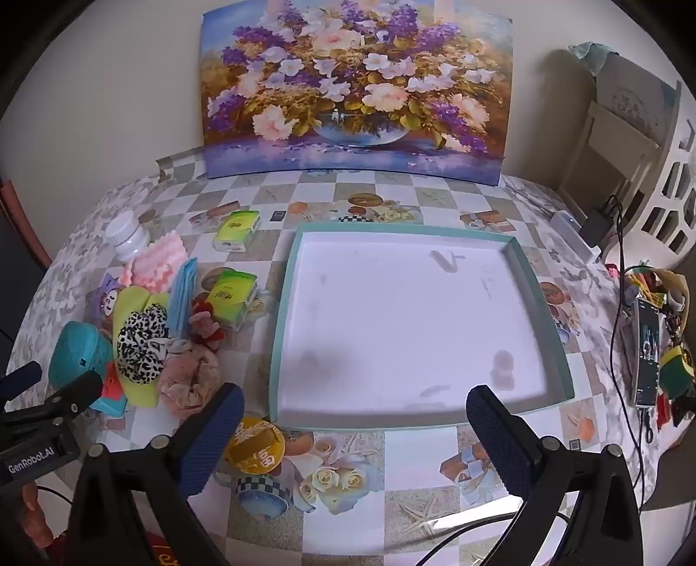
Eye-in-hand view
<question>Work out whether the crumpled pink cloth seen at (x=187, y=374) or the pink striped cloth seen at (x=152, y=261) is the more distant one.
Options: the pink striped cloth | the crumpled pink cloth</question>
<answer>the pink striped cloth</answer>
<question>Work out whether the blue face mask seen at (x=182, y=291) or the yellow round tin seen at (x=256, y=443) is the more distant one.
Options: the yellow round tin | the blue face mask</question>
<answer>the blue face mask</answer>
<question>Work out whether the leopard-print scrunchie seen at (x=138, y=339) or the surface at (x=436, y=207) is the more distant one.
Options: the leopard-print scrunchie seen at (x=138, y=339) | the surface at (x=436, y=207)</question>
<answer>the surface at (x=436, y=207)</answer>
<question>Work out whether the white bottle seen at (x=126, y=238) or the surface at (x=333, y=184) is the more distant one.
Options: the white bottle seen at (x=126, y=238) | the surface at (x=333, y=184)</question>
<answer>the surface at (x=333, y=184)</answer>
